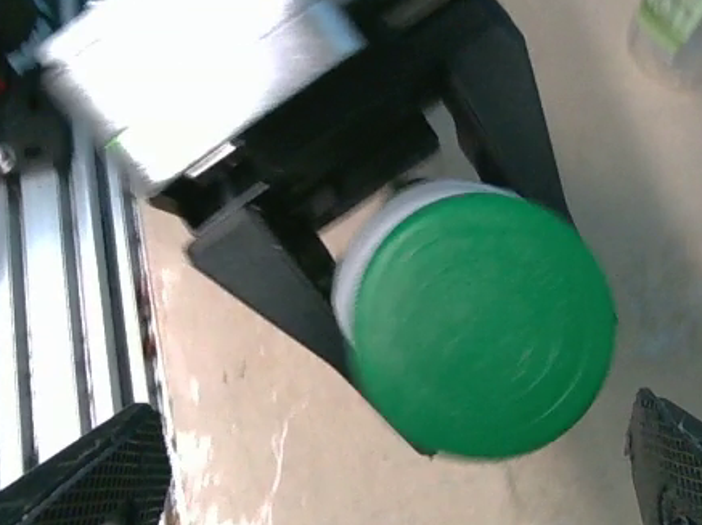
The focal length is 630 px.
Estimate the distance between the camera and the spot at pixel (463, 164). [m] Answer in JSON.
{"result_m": 0.365}
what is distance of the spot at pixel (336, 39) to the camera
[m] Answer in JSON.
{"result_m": 0.091}
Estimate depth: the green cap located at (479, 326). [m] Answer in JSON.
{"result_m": 0.090}
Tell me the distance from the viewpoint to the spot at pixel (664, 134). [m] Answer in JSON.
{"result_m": 0.369}
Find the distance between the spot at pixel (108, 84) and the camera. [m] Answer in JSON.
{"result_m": 0.090}
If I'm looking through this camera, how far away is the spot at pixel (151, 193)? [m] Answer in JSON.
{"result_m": 0.097}
